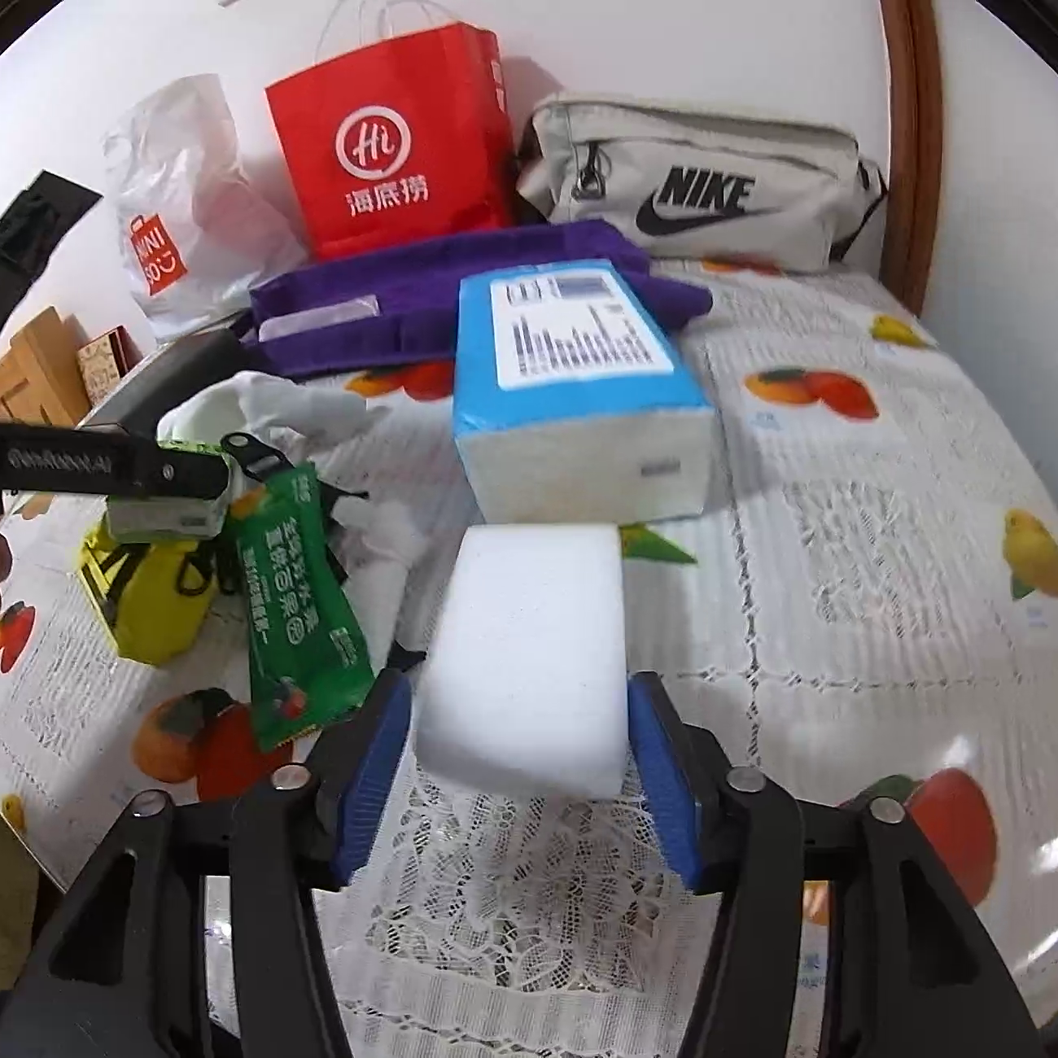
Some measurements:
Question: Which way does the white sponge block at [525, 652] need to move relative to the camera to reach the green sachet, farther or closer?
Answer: farther

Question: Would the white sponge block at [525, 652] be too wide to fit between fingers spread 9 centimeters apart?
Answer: nope

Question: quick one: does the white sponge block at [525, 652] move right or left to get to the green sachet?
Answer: left

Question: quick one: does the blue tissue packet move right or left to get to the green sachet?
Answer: left

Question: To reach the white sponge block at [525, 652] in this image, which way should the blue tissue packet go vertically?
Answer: down

